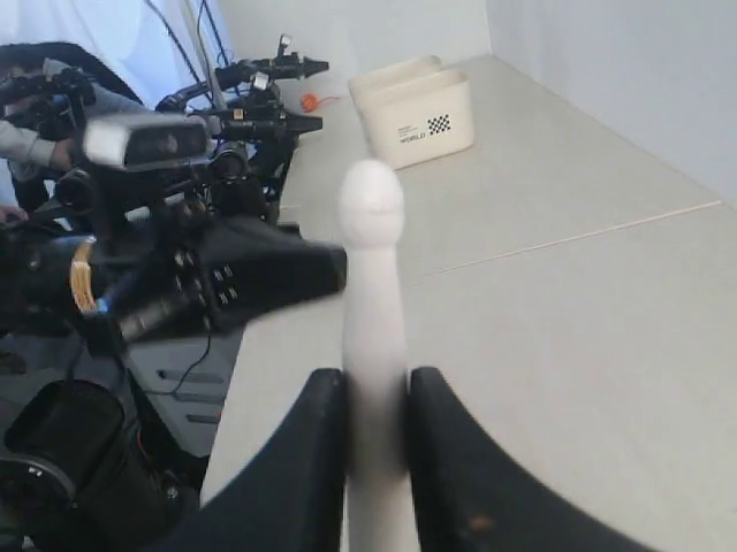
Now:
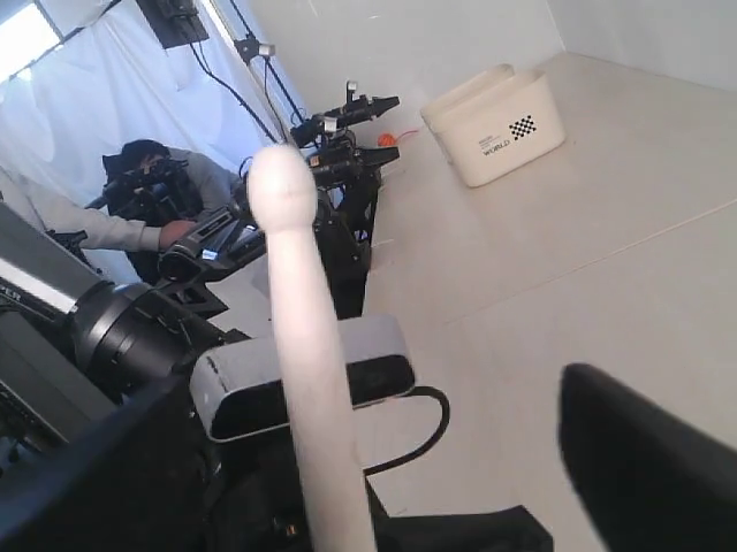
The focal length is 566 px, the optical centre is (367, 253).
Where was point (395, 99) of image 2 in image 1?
[325, 64]
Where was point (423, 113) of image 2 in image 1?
[350, 84]
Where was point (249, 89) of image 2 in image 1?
[179, 18]
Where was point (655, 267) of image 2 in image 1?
[523, 276]
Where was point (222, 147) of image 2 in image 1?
[134, 66]
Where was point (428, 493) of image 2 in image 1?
hidden
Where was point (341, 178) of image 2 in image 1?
[261, 137]
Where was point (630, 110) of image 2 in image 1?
[533, 129]
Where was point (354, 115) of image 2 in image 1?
[282, 70]
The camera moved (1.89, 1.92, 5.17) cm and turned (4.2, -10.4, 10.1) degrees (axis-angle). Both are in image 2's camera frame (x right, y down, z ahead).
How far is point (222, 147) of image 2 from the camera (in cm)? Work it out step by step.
Same point in image 1: (134, 66)
Lens distortion: small
With the camera's turn undone = (134, 66) rotated by (-4.2, 10.4, -10.1) degrees = (227, 152)
Parallax in x = 227 − 222 = 5 px, too small to triangulate
Depth by eye ≈ 294.4 cm
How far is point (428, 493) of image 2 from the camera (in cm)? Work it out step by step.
Same point in image 1: hidden, so can't triangulate
Depth by eye ≈ 52.5 cm
